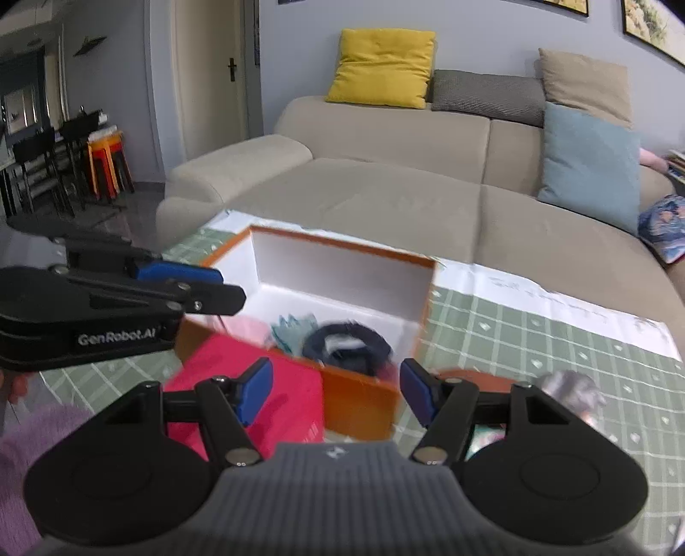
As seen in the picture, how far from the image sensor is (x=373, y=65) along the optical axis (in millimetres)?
1094

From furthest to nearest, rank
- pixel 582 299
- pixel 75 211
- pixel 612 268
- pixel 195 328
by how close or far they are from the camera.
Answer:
pixel 75 211 > pixel 612 268 > pixel 582 299 > pixel 195 328

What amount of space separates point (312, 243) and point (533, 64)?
4.194 feet

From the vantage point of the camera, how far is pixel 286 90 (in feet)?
4.689

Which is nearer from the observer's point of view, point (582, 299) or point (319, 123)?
point (582, 299)

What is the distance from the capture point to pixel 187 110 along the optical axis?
6.781 feet

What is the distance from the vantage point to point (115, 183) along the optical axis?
2116 mm

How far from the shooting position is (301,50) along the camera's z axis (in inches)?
50.00

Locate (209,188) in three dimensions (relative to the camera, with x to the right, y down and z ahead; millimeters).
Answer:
(-395, -309, 906)

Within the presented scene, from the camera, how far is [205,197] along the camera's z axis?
3.004 feet

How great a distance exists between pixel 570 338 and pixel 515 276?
0.181m

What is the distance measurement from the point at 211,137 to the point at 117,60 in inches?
46.71

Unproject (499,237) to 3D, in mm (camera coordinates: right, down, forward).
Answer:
(384, -122, 689)

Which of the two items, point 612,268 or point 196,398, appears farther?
point 612,268

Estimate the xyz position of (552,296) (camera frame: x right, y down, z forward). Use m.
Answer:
(0.408, 0.015, 0.510)

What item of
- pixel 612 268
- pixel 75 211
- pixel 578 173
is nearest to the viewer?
pixel 612 268

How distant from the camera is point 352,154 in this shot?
4.044 ft

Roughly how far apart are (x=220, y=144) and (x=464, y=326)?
9.113 feet

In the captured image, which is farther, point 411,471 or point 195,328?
point 195,328

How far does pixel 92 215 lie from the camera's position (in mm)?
1974

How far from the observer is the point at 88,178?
2090 mm

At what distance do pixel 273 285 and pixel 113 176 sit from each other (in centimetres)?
251.3

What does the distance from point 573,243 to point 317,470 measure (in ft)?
2.889
